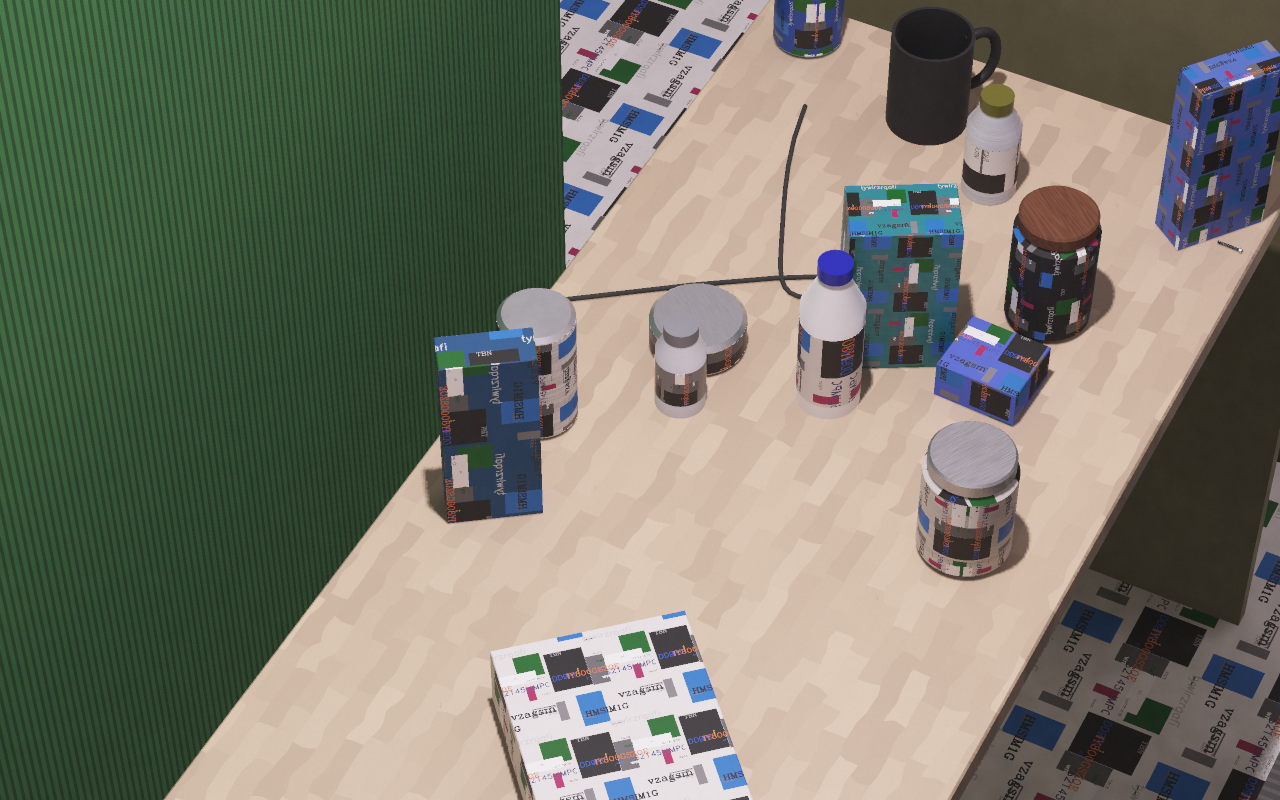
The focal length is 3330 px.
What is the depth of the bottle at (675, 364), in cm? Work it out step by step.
Physical size ≈ 4.3 cm
Edges: (655, 364), (706, 366)
Apparent size = √((706 − 655)² + (366 − 364)²) = 51 px
Distance = focal length × physical size ÷ apparent size = 3330 × 4.3 ÷ 51 = 280.8 cm
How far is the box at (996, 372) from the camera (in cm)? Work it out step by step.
Physical size ≈ 8.4 cm
Edges: (946, 351), (1037, 389)
Apparent size = √((1037 − 946)² + (389 − 351)²) = 99 px
Distance = focal length × physical size ÷ apparent size = 3330 × 8.4 ÷ 99 = 282.5 cm
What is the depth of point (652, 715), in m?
2.540
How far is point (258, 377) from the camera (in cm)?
303.7
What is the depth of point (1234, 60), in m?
2.862
